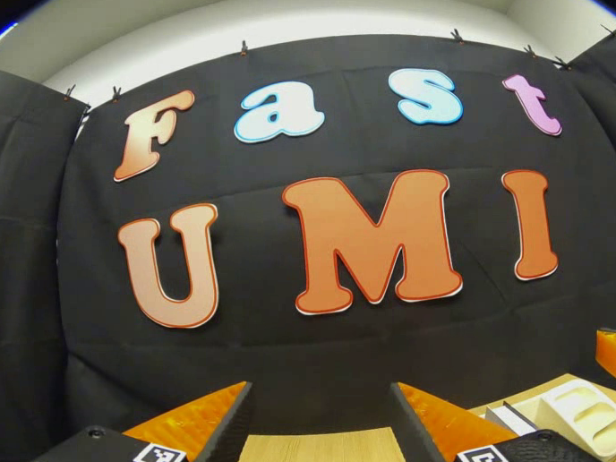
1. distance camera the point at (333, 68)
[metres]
approximately 0.725m
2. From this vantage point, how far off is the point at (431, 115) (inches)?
approximately 25.9in
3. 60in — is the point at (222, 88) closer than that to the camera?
yes
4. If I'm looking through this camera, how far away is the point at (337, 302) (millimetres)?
approximately 600mm
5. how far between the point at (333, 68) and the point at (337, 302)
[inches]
approximately 29.1in
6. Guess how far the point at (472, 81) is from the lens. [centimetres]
approximately 66.6cm
